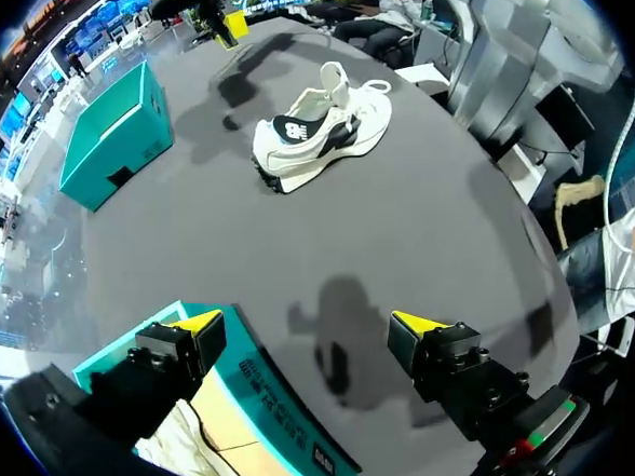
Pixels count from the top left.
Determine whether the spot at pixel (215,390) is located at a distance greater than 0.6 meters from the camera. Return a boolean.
false
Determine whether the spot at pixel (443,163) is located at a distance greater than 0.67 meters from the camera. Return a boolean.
false
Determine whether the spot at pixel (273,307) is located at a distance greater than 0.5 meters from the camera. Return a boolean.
false
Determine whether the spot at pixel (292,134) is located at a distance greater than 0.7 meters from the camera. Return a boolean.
false
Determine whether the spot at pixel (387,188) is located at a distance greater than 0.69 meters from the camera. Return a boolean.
false
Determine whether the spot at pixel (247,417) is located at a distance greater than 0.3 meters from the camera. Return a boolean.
false
